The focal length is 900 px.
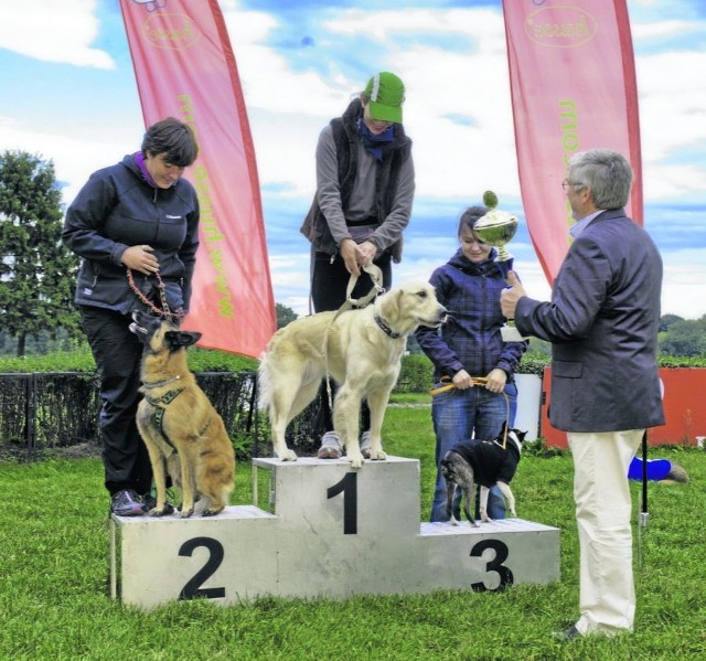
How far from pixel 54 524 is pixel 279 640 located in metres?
3.31

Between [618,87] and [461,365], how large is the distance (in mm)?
6215

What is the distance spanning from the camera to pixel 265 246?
10.5m

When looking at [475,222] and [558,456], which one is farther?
[558,456]

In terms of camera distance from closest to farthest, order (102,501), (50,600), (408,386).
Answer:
1. (50,600)
2. (102,501)
3. (408,386)

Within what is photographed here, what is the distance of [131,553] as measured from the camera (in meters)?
4.27

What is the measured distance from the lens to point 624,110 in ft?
32.7

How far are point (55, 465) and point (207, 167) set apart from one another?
3.66 metres

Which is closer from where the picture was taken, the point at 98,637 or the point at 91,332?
the point at 98,637

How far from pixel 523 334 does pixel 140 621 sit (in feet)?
7.01

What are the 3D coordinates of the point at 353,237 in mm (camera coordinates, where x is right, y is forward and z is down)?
(3, 5133, -529)

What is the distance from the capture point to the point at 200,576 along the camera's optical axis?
173 inches

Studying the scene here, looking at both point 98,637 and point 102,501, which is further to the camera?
point 102,501

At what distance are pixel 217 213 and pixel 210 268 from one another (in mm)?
634

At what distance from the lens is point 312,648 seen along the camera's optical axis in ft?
12.3

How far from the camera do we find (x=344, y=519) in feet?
15.2

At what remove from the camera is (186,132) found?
4414 millimetres

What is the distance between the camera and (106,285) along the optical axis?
4.52 metres

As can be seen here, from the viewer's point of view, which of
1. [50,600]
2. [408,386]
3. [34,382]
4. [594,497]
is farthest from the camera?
[408,386]

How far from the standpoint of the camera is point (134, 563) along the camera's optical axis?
4.28 metres

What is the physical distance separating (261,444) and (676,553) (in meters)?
5.39

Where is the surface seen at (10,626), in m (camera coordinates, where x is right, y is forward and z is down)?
(-1.52, 3.99, 1.31)

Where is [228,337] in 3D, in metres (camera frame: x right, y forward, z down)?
(-1.41, 10.24, 0.08)
